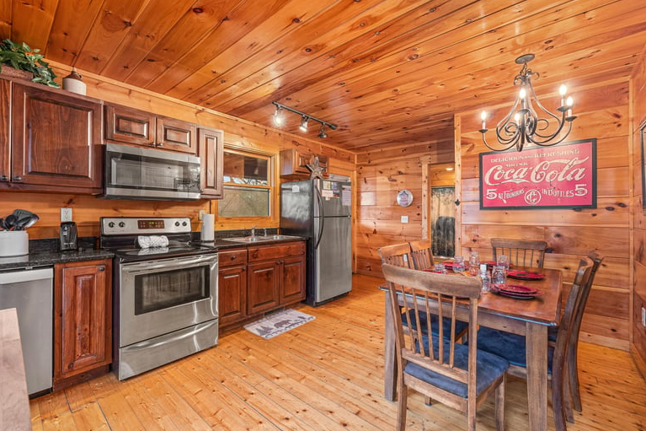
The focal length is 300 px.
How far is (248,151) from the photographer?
13.1 ft

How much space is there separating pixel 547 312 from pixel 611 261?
2.13 metres

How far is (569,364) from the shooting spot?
187cm

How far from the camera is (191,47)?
89.4 inches

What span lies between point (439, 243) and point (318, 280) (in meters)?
4.89

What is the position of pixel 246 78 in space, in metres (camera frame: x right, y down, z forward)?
(-0.72, -1.28, 2.78)

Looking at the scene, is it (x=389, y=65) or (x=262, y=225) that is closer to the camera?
(x=389, y=65)

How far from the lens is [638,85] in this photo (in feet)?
8.41

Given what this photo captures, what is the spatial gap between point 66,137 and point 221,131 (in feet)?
4.42

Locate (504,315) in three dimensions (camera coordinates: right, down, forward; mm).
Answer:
(875, 483, 1440)

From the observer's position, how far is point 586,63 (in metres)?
2.50

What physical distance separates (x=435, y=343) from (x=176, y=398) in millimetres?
1742

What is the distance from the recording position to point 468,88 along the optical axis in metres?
2.98

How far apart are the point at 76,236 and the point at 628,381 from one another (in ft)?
14.5

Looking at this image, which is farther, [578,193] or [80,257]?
[578,193]

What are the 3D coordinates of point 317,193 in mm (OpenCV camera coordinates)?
(-68, -287, 3899)

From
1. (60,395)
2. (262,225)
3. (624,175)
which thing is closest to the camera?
(60,395)

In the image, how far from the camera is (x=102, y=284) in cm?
216

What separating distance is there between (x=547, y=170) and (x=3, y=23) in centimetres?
463

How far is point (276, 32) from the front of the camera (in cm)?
208

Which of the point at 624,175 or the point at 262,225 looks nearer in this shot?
the point at 624,175

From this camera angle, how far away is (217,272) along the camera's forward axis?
2.79 meters

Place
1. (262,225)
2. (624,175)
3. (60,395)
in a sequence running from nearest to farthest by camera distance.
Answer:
(60,395), (624,175), (262,225)
